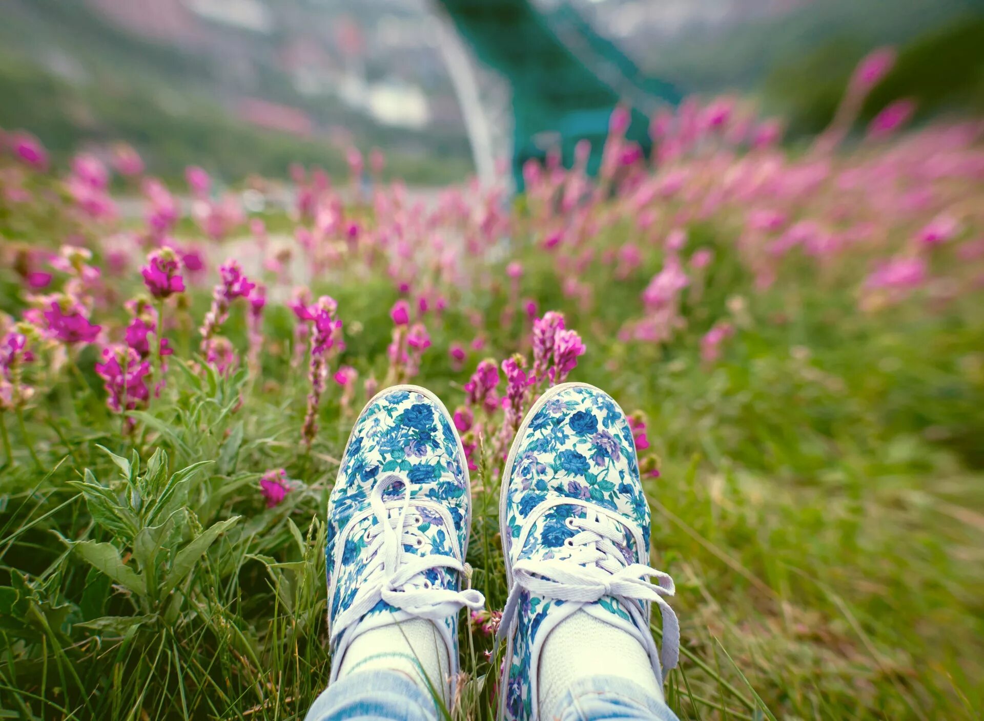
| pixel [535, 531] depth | 38.1 centimetres |
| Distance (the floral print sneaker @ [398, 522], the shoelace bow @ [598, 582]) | 14.1 centimetres |
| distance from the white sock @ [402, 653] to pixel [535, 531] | 12.3 centimetres |
